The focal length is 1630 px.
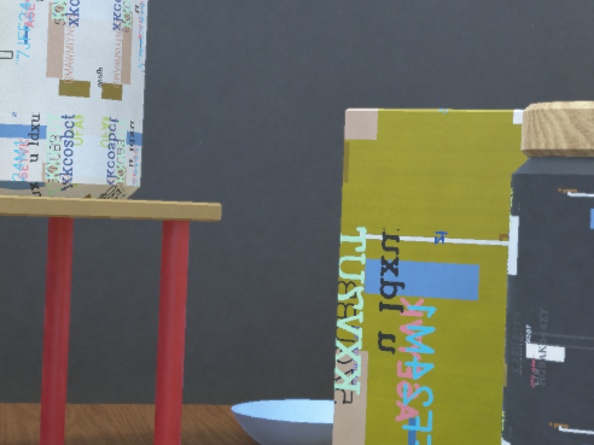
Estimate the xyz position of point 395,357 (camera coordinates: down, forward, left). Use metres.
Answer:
(0.045, 0.538, -0.032)

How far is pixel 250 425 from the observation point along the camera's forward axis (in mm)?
768

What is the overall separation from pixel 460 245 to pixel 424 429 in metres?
0.06

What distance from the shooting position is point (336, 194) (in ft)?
3.42

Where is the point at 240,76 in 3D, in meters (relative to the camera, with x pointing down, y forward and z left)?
(-0.092, 1.029, 0.035)

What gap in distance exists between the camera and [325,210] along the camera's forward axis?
1041 mm

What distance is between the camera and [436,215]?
1.743ft

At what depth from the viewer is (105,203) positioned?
677 millimetres

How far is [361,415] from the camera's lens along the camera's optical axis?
54.4cm

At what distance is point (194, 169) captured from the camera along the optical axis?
1.02m

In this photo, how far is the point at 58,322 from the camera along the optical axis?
0.78 m

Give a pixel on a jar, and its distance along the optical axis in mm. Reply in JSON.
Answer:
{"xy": [50, 44], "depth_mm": 676}
